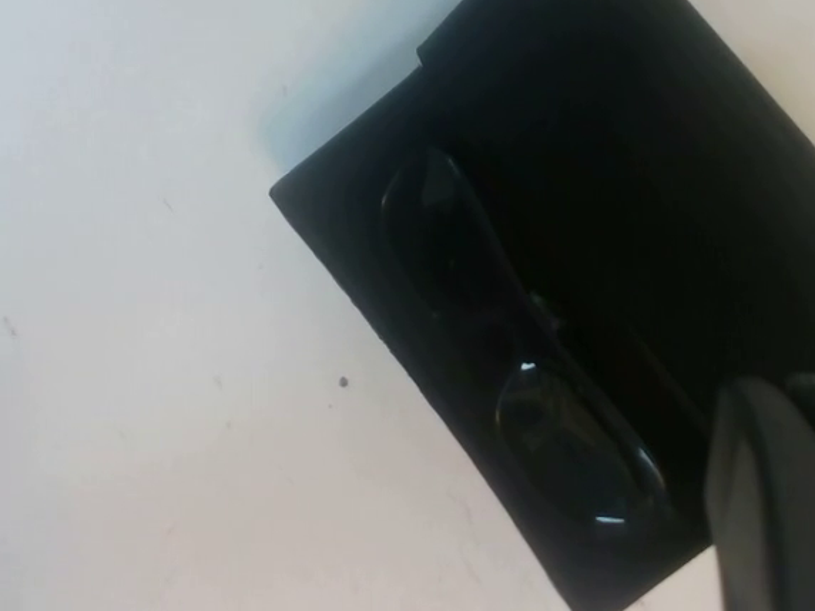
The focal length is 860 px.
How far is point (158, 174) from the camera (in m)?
0.328
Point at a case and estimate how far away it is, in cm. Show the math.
Pixel: (641, 255)
Edge pixels: (421, 389), (789, 121)
Apparent size = √((789 - 421)² + (389 - 121)²) = 455 px
Physical size ≈ 13.0 cm
Depth = focal length · physical size / apparent size = 860 · 13.0 / 455 = 24.6 cm
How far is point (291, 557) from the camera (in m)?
0.301
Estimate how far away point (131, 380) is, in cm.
32.1
